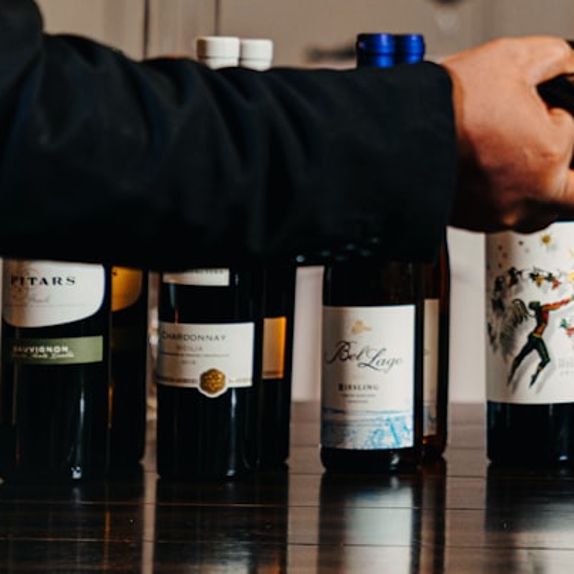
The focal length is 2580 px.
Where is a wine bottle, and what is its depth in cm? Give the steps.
Location: (210, 356)
Edges: (205, 476), (218, 36)
Apparent size = sqrt((218 - 205)**2 + (476 - 36)**2) = 440 px
True size ~ 29.6 cm
Depth = focal length * true size / apparent size = 2580 * 29.6 / 440 = 173.6 cm
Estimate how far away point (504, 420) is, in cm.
178.7
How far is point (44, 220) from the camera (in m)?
1.498
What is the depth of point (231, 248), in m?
1.540
